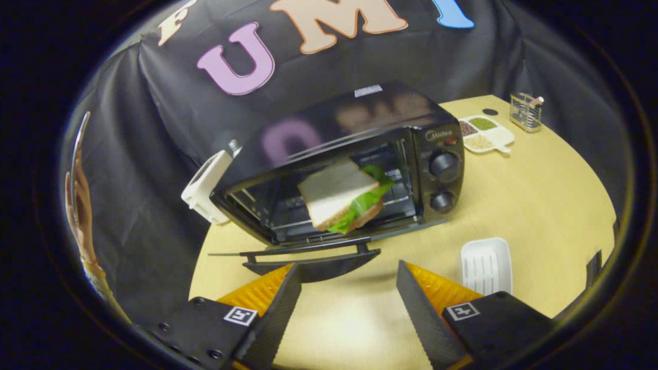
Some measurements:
- i need the depth for the spot at column 295, row 281
Give it in mm. A rough figure will do. Number only.
= 125
- Is the spot at column 451, row 203 nearer to the point the photo was taken from than the spot at column 470, row 138? True or false?
= True
- Guess how far the sandwich seen at column 345, row 197 is from the lens. Give it in mm. A rough figure will do. Number only.
= 248
- the spot at column 409, row 231 further than 600 millimeters from cam
True or false?
= False
- how far between the spot at column 409, row 231 and the sandwich seen at column 345, row 197
Give it in mm. A rough figure will do. Number only.
= 135
- Can you tell how far the spot at column 323, row 302 is from the camera? Give it in mm. A rough figure will do. Number only.
= 253
- I'd like the distance from the camera to the spot at column 505, row 232. Give it in mm. A rough figure will do. Number only.
= 202
- What's the 3D distance the spot at column 470, row 138 to the spot at column 323, row 302? Give it in mm. A rough figure will do. Number only.
= 502
